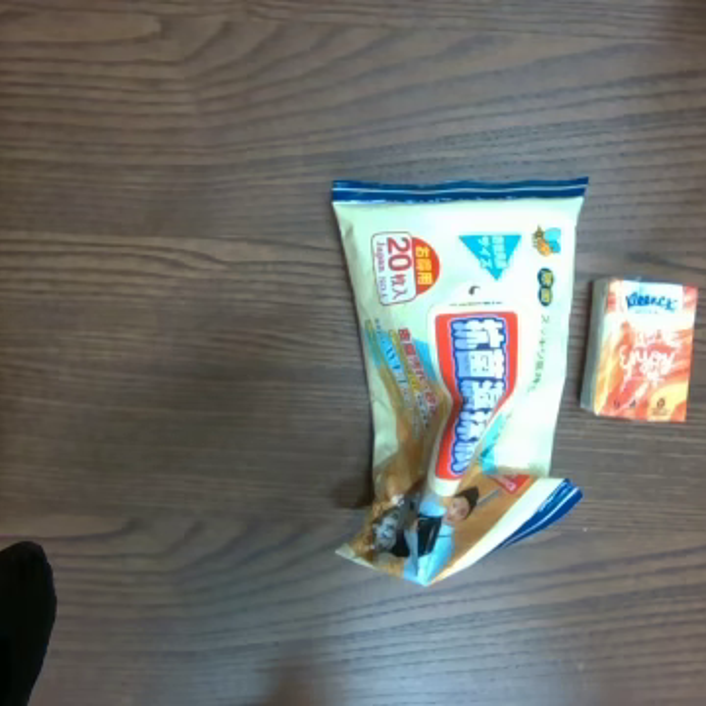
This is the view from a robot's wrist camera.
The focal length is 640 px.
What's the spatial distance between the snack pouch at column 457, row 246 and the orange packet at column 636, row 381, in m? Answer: 0.120 meters
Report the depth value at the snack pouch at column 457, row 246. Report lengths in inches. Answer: 12.9 inches
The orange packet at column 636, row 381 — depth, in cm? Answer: 34.0 centimeters
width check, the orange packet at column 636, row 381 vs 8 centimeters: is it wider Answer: No
